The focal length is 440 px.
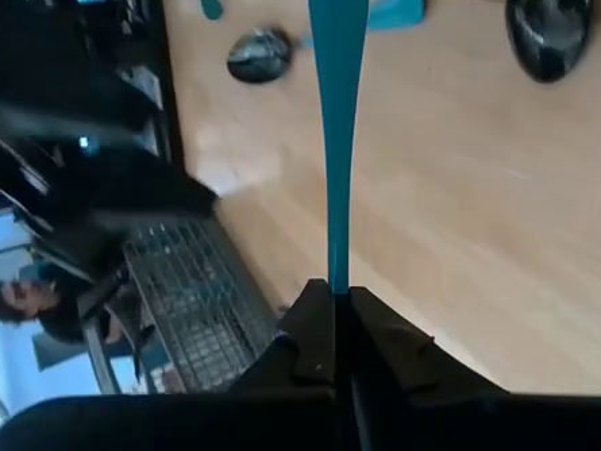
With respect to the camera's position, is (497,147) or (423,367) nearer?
(423,367)

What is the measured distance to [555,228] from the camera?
0.189 m

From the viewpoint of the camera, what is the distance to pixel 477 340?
0.252m

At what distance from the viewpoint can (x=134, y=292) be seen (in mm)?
578

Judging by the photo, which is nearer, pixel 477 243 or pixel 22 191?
pixel 22 191

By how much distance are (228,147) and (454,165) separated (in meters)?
0.316

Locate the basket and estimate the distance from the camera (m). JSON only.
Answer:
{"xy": [185, 301], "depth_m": 0.514}

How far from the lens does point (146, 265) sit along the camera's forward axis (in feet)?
1.739

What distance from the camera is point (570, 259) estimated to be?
18.8 cm

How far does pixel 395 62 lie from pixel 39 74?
0.178 metres

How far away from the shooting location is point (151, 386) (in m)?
0.527

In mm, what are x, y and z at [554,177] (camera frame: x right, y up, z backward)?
(108, 20, -183)

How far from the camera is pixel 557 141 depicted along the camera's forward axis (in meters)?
0.177

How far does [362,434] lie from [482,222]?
16.9 centimetres

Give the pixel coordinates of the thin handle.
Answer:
(335, 146)

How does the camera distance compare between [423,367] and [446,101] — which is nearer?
[423,367]

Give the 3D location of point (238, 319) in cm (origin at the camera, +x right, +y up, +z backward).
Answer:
(-7.3, -11.1, -51.6)

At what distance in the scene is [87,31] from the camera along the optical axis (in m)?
0.554

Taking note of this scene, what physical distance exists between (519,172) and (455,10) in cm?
8.0
